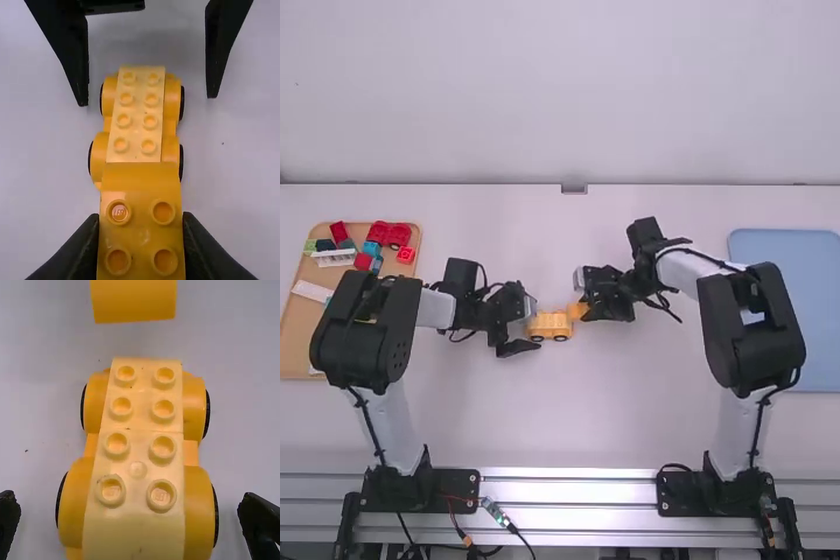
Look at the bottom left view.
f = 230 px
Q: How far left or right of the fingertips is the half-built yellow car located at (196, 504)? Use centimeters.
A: right: 2.3 cm
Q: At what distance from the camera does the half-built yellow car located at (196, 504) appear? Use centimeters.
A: about 7.7 cm
